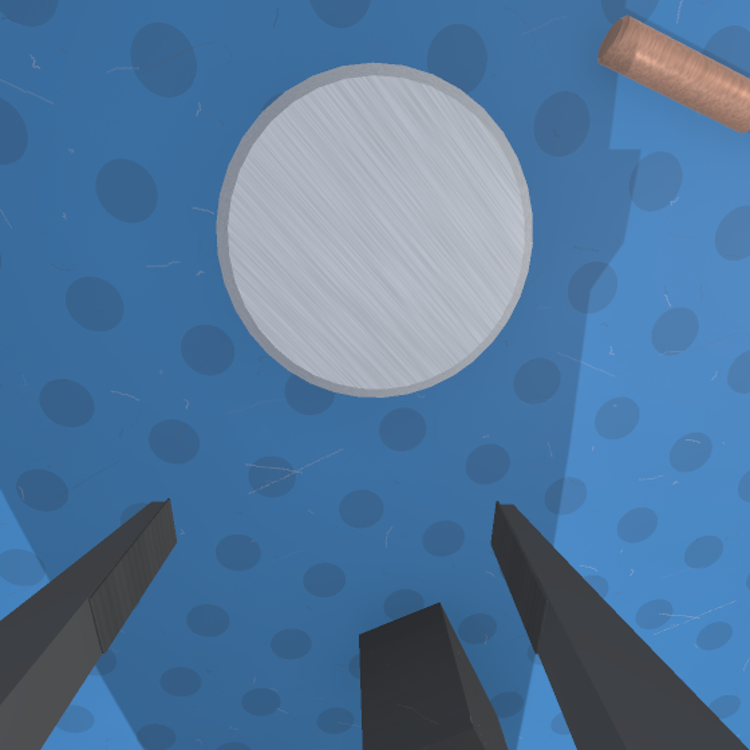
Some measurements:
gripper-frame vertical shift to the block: 7.5 cm down
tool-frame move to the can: 1.3 cm right; 9.0 cm up; 0.1 cm back
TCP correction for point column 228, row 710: 5.8 cm left; 12.9 cm down
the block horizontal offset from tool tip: 3.1 cm right
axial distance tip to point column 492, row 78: 3.6 cm
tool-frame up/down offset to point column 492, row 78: 13.6 cm up
